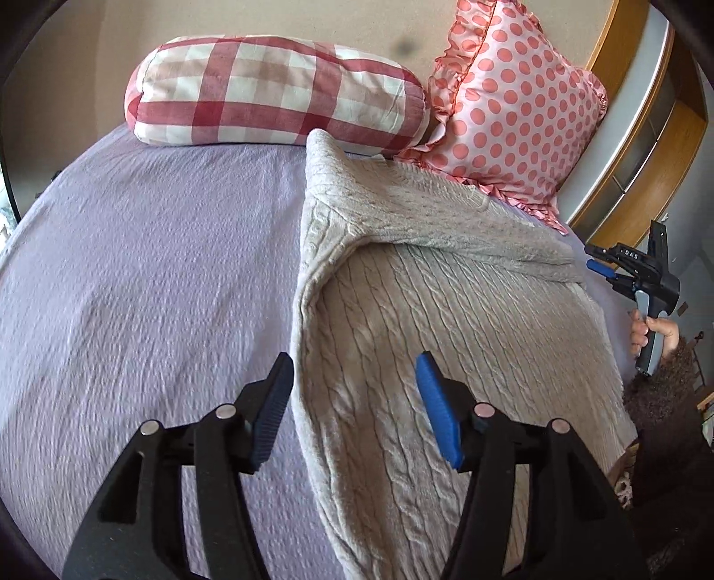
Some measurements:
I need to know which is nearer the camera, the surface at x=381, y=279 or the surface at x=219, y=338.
The surface at x=219, y=338
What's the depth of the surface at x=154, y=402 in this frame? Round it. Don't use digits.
Ten centimetres
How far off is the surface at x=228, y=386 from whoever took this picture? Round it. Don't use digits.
Twelve centimetres
